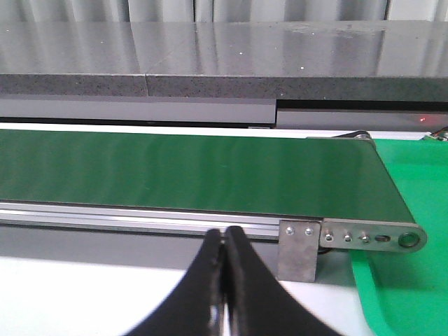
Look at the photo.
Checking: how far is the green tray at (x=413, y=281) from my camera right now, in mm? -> 308 mm
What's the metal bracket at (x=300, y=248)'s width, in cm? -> 3.2 cm
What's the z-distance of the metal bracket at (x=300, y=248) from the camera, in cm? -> 29.6 cm
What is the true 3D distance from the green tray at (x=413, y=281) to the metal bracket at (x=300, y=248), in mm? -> 108 mm
